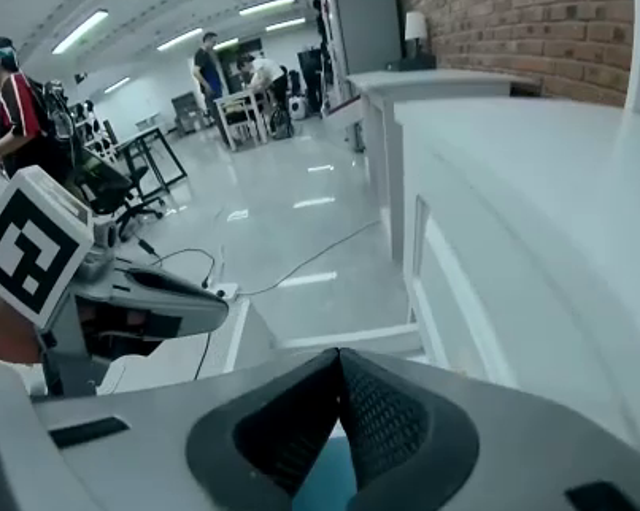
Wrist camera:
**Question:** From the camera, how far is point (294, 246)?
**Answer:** roughly 134.1 centimeters

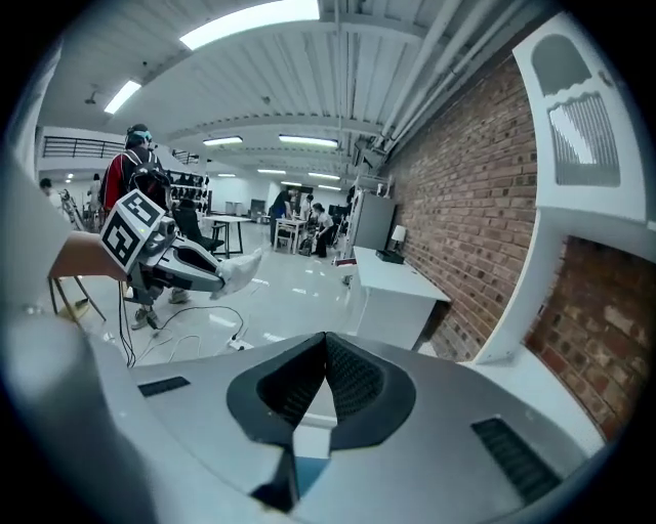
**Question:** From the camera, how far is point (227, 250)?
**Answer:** roughly 258.6 centimeters

